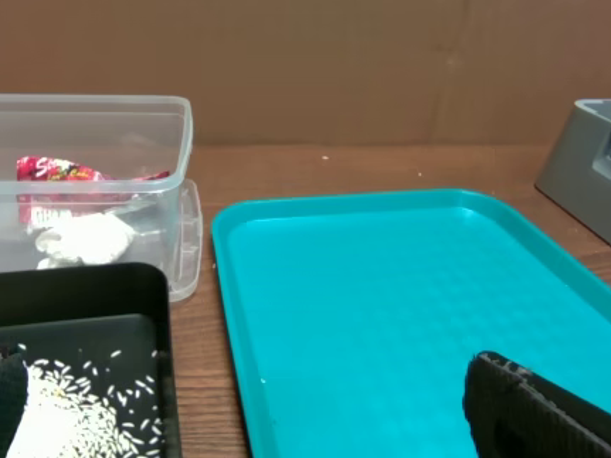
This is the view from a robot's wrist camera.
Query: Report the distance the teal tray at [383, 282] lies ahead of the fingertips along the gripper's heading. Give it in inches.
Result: about 9.5 inches
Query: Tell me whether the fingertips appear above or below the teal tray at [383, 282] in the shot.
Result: below
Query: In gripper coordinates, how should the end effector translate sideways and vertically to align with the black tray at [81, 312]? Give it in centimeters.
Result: 11.8 centimeters to the left; 13.7 centimeters down
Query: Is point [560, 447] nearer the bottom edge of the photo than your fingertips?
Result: yes
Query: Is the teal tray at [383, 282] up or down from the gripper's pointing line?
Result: down
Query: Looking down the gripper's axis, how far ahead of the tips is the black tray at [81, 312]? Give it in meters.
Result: about 0.188 meters
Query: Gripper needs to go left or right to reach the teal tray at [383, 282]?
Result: right
